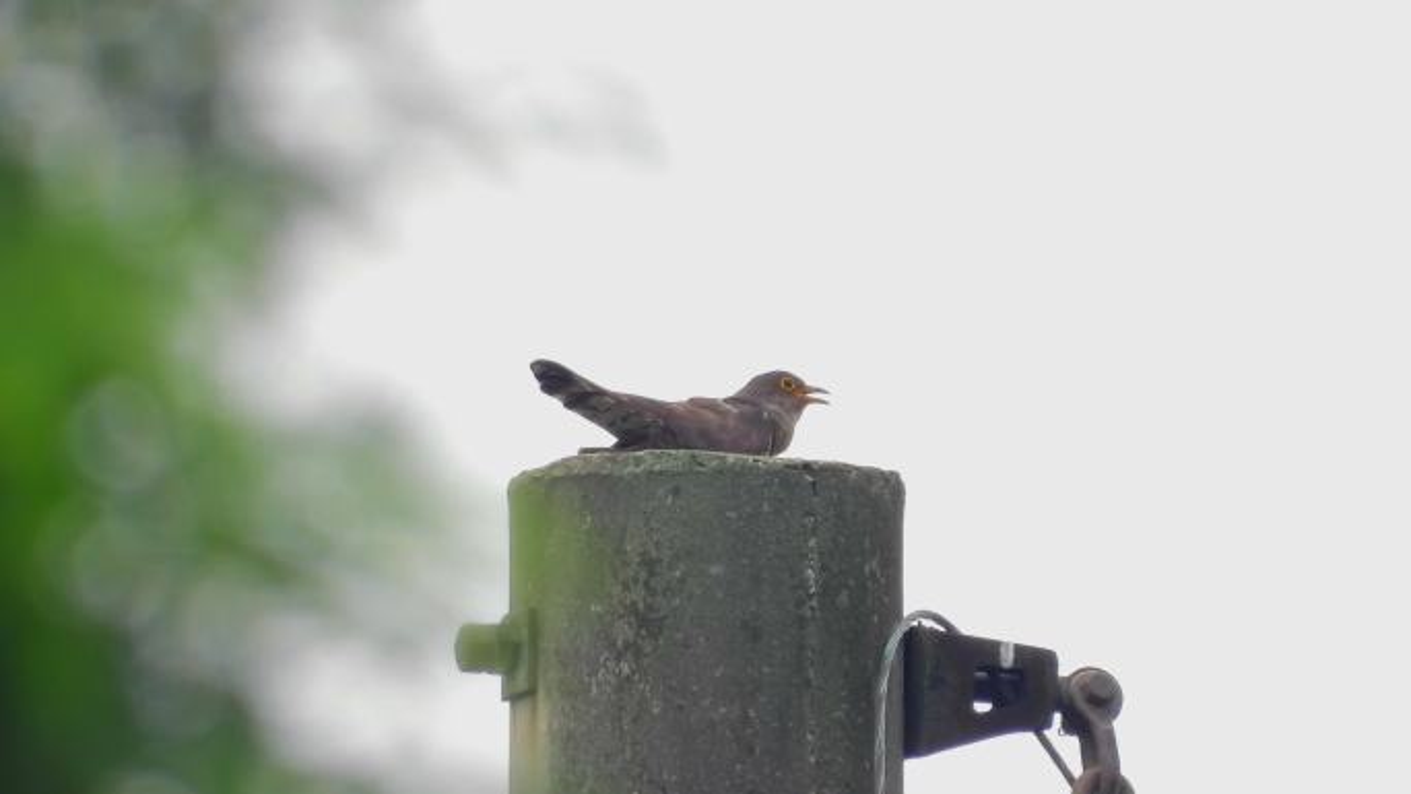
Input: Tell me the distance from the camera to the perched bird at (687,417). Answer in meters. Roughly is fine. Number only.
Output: 2.5
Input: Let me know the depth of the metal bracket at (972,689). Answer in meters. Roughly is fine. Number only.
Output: 2.1
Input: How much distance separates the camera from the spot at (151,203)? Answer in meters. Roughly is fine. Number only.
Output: 1.2
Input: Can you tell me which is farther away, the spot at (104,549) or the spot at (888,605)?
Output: spot at (888,605)
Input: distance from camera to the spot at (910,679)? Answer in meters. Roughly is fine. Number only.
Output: 2.0
